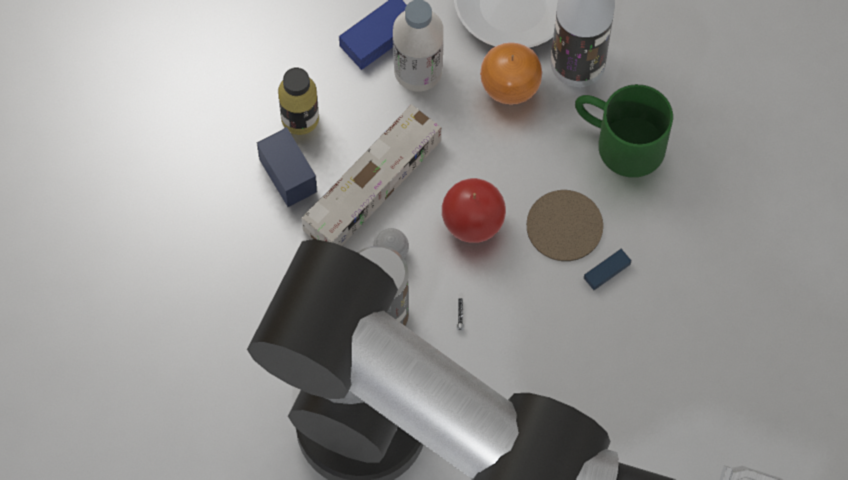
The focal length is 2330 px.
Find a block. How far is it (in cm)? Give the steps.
Pixel: (372, 34)
Edge pixels: (366, 16), (389, 48)
Size in pixels = √((389 - 366)² + (48 - 16)²) = 39 px
Real size ≈ 4.5 cm
Distance from the camera = focal length · real size / size in pixels = 2330 · 4.5 / 39 = 268.8 cm
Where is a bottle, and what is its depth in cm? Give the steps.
Pixel: (418, 47)
Edge pixels: (393, 46), (442, 46)
Size in pixels = 442 - 393 = 49 px
Real size ≈ 5.5 cm
Distance from the camera = focal length · real size / size in pixels = 2330 · 5.5 / 49 = 261.5 cm
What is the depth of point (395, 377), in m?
2.22
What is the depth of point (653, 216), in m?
2.62
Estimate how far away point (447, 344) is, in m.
2.56
